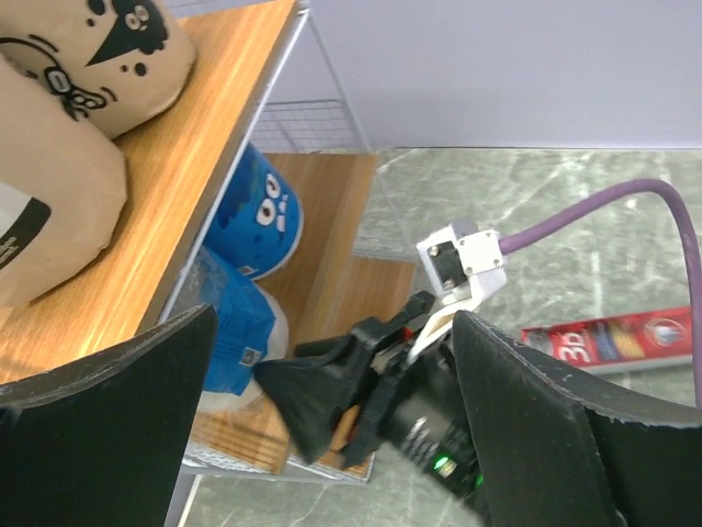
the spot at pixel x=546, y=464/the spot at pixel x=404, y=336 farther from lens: the spot at pixel x=404, y=336
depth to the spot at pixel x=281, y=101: 71.5 centimeters
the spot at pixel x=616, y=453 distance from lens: 5.8 centimeters
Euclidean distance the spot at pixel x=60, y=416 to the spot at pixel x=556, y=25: 58.7 centimeters
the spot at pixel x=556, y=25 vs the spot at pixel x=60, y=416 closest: the spot at pixel x=60, y=416
